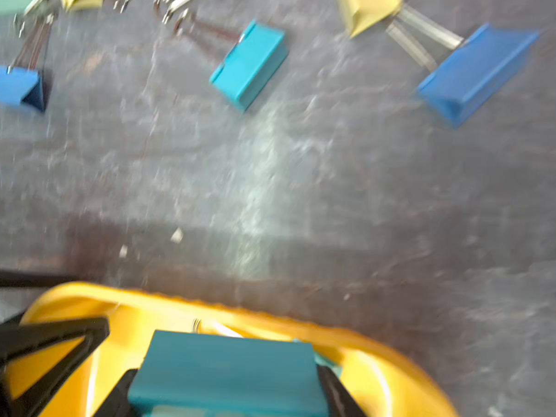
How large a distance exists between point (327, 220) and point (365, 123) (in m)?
0.066

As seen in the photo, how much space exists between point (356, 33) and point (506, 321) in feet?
0.639

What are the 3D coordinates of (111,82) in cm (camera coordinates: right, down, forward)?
(-14.9, -10.5, 25.6)

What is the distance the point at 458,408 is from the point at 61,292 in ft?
0.801

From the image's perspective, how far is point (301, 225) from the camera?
0.743 ft

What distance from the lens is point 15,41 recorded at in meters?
0.271

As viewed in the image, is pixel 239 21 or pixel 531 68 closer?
pixel 531 68

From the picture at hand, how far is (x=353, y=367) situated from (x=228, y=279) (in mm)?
97

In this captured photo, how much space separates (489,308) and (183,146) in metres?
0.228

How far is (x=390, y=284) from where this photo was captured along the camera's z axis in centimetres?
21.7

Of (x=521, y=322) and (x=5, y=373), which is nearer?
(x=5, y=373)

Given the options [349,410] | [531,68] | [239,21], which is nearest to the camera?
[349,410]

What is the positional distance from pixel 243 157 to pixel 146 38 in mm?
134

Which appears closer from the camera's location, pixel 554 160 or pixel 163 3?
pixel 554 160

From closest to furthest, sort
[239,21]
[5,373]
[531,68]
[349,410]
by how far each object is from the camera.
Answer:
[349,410] → [5,373] → [531,68] → [239,21]

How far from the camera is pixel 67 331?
6.86 inches

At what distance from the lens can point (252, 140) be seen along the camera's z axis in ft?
0.776

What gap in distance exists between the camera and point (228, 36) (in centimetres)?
24.1

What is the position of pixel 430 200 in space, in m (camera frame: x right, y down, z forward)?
(0.095, -0.005, 0.221)

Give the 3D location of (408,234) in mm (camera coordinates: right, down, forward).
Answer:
(82, 16, 220)

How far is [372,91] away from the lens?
22.5 centimetres

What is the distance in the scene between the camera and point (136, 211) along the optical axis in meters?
0.240

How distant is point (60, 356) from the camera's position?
0.187 metres
